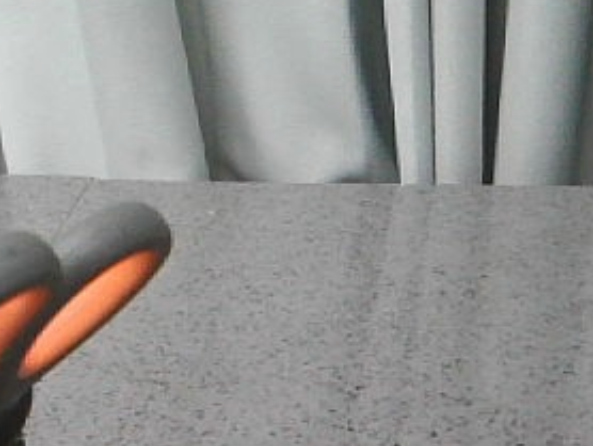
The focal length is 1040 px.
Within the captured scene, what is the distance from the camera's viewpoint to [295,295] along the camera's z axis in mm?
489

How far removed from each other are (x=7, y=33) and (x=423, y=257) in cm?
27.9

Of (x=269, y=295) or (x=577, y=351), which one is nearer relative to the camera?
(x=577, y=351)

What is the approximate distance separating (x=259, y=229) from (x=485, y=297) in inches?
5.00

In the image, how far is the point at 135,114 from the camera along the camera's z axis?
2.019ft

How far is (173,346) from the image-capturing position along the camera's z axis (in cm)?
44.7

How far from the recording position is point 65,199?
0.585 metres

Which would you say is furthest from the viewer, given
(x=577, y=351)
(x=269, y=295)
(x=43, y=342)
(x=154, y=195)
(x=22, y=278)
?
(x=154, y=195)

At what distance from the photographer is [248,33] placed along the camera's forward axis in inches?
24.59

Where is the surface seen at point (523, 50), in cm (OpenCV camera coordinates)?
(12.5, -9.6, 60.7)

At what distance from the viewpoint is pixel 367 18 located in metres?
0.612

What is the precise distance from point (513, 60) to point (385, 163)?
9.4 centimetres

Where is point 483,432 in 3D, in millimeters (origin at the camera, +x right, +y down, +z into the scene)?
(68, 77, 394)

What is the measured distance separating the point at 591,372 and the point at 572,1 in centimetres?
24.5

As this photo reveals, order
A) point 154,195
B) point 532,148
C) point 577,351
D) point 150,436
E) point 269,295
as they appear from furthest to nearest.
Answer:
point 532,148 → point 154,195 → point 269,295 → point 577,351 → point 150,436

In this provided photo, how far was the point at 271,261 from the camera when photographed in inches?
20.46

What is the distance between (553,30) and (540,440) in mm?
285

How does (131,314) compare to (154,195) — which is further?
(154,195)

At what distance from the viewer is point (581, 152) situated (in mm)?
647

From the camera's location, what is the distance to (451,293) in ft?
1.612

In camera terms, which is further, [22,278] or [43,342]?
[43,342]

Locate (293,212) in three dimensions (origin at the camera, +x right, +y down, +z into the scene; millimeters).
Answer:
(-2, -6, 571)

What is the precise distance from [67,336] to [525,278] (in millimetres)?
324
